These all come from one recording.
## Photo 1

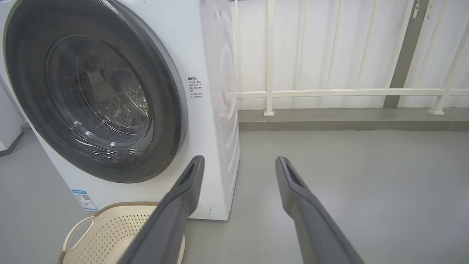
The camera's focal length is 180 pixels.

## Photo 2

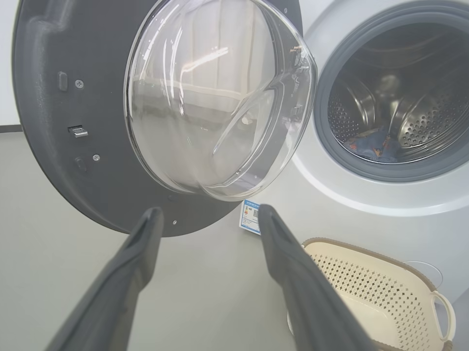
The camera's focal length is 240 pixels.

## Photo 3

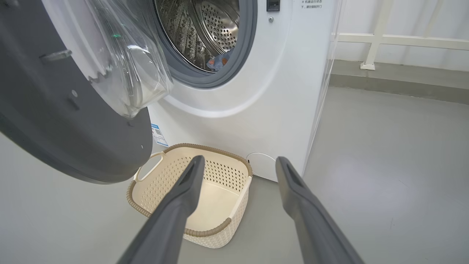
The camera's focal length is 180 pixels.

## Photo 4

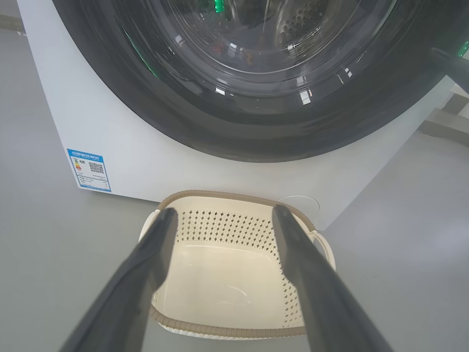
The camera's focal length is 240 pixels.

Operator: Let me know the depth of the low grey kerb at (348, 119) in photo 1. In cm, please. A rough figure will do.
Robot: 107 centimeters
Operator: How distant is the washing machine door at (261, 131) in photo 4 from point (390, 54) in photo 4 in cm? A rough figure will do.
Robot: 17 centimeters
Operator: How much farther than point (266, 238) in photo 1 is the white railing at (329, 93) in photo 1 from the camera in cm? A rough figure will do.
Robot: 56 centimeters
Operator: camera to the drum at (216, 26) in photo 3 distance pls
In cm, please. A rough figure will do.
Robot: 64 centimeters
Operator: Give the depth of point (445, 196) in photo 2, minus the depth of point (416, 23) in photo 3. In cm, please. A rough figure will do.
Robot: -22 centimeters
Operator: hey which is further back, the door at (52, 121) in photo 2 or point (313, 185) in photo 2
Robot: point (313, 185) in photo 2
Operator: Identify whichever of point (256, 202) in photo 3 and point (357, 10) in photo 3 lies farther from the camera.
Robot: point (357, 10) in photo 3
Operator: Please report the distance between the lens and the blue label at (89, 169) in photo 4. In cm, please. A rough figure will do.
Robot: 46 centimeters
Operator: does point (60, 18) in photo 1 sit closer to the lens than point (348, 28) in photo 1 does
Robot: yes
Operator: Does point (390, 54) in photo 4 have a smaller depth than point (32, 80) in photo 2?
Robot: no
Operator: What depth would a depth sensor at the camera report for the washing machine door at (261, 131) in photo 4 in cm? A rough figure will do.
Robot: 34 centimeters
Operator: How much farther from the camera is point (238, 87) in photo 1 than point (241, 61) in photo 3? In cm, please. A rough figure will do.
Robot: 81 centimeters
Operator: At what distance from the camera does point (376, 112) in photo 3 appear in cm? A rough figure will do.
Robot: 74 centimeters
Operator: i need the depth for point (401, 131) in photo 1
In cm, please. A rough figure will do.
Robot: 99 centimeters
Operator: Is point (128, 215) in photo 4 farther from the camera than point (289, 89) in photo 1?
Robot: no
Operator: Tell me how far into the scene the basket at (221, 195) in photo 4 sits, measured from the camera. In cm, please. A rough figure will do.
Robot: 44 centimeters
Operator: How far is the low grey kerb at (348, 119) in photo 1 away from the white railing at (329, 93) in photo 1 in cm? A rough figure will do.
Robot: 19 centimeters
